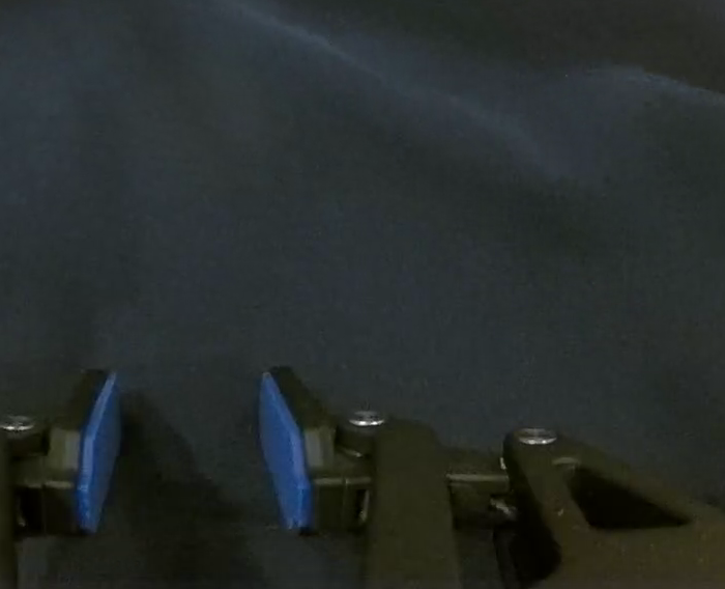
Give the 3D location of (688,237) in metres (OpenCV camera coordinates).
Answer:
(0.085, -0.012, 0.189)

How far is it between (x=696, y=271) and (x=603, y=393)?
4.2 cm

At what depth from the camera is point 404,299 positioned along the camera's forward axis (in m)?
0.17

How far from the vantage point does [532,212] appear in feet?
0.60

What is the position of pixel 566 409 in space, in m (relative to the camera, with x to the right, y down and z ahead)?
(0.046, 0.026, 0.168)

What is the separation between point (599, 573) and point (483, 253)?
0.375ft

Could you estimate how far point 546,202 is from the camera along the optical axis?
184 mm

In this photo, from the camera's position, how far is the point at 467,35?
0.22 metres

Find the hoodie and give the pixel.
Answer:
(138,120)

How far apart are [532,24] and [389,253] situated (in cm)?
10.3

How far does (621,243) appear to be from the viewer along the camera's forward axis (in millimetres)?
184

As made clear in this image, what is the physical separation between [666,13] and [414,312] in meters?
0.15

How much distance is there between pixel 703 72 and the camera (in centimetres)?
23.7

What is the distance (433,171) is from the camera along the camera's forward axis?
18.1 centimetres

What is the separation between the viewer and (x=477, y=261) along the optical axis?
17.7 centimetres
